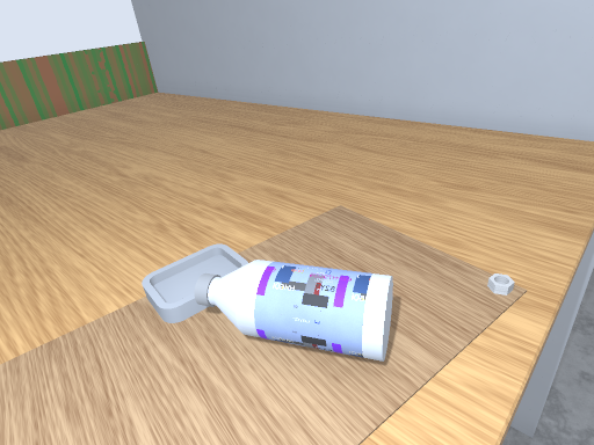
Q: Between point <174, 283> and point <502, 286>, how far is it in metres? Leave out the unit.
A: 0.334
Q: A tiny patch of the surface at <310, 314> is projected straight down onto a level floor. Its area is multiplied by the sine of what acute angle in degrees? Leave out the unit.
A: 32
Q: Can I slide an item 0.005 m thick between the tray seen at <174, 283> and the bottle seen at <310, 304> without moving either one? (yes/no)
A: yes
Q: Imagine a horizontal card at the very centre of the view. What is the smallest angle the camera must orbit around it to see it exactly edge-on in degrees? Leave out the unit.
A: 30
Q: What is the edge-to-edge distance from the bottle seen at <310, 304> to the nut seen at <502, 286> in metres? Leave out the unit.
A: 0.107
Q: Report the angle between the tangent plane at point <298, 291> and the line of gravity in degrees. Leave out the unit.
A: 60
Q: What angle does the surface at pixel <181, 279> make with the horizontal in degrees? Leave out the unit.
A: 1
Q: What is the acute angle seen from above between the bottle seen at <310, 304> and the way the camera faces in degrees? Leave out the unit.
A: 68
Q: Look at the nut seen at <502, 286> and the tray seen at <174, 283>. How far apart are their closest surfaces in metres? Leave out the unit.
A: 0.243
